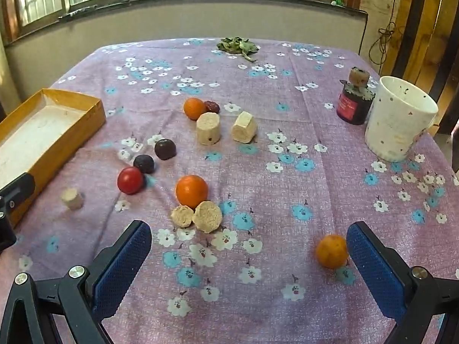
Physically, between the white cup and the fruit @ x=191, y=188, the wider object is the white cup.
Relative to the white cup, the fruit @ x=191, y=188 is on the left in the image.
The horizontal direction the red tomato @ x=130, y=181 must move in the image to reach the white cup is right.
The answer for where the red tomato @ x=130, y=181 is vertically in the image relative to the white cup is down.
